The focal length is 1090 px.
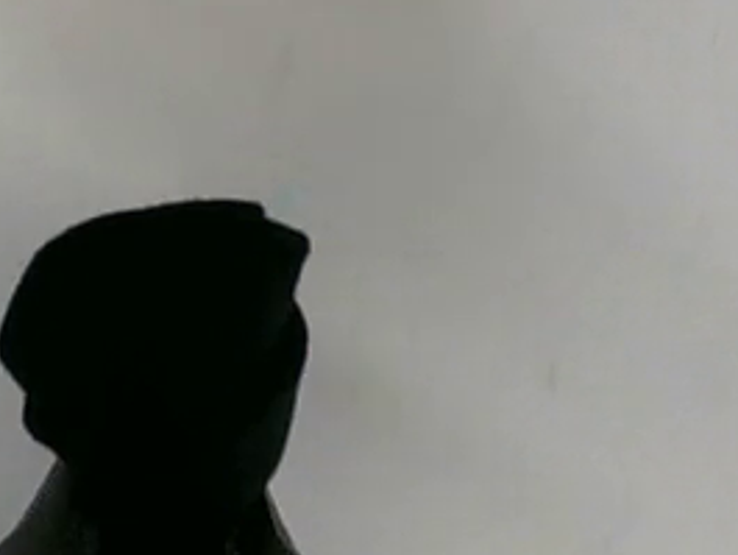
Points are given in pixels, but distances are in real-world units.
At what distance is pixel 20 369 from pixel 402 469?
23.0 cm

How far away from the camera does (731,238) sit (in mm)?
366

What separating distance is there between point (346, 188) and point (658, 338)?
0.12m

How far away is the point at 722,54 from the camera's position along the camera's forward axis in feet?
1.16

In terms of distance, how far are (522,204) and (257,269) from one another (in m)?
0.23

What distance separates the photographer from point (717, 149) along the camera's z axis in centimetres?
35.8

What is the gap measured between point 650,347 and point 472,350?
6.5cm

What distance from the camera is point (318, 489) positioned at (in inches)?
12.34

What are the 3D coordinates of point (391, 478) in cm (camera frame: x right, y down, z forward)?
(0.6, 6.0, 32.4)

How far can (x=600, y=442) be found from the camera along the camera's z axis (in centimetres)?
35.6

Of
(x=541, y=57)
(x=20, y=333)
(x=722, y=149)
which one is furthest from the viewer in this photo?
(x=722, y=149)

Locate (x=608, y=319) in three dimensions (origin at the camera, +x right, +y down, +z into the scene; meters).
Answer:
(0.073, 0.013, 0.349)

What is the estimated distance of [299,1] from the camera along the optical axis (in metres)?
0.29

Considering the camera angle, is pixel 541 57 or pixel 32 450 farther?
pixel 541 57

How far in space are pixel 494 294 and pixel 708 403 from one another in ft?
0.30

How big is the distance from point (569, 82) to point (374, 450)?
121 mm

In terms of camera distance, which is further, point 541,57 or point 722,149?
point 722,149

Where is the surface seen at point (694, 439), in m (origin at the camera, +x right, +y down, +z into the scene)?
(0.106, 0.054, 0.373)

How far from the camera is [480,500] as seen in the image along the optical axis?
339 millimetres

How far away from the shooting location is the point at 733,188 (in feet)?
1.19

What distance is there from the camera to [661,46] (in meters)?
0.34

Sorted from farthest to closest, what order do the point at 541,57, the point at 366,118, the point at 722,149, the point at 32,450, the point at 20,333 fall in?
1. the point at 722,149
2. the point at 541,57
3. the point at 366,118
4. the point at 32,450
5. the point at 20,333
